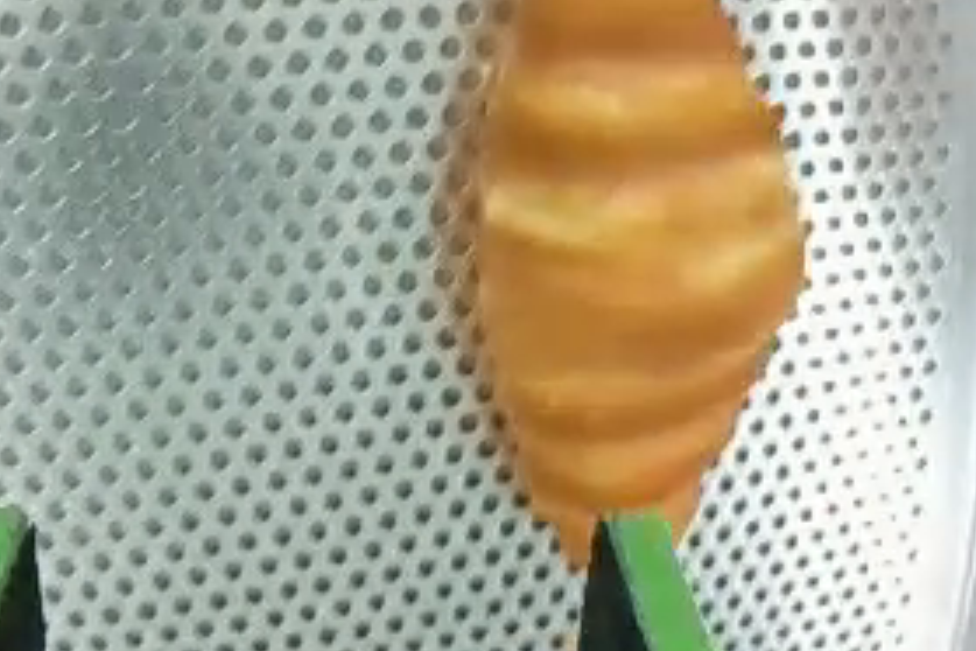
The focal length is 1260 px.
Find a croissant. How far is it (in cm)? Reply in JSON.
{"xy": [638, 204], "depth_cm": 22.9}
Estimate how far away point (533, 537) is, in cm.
28.9
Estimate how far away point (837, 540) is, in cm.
30.7
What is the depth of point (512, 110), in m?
0.242
